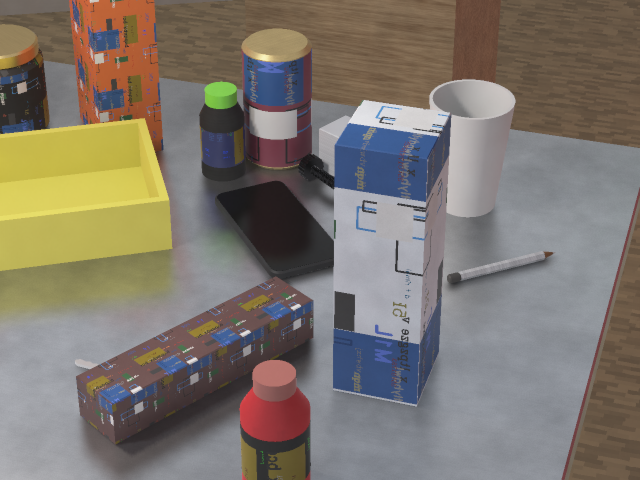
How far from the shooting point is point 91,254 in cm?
135.8

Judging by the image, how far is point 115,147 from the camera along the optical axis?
147.3 cm

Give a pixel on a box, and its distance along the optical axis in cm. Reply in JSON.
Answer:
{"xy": [389, 249], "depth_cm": 111.9}

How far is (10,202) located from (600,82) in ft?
8.105

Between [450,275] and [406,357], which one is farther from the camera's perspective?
[450,275]

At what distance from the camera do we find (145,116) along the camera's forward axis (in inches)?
58.86

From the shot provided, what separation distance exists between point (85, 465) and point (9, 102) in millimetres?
492

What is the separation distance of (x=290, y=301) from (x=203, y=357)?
0.098 metres

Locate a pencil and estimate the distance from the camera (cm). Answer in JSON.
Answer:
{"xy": [498, 266], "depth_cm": 134.1}

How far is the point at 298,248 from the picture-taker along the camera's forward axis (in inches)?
53.57

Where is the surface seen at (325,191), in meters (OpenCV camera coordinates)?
(0.005, -0.046, 1.458)

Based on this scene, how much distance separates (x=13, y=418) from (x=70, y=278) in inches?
7.45

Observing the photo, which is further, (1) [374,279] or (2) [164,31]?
(2) [164,31]

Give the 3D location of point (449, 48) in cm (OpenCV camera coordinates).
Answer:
(21.4, -31.7, 255.8)

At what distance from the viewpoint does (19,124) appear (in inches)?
59.78

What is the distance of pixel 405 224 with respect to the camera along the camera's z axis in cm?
110.4

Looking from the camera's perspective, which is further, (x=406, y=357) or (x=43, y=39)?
(x=43, y=39)

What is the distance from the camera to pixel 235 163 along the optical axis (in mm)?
1467

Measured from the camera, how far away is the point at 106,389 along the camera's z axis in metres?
1.145
